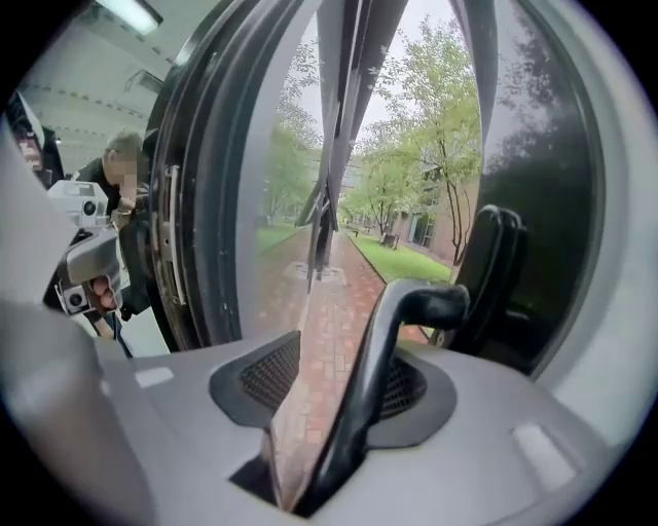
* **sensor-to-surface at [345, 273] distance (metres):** 3.54
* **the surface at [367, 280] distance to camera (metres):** 3.32
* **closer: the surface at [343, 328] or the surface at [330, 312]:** surface at [343, 328]
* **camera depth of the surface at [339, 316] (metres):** 2.01
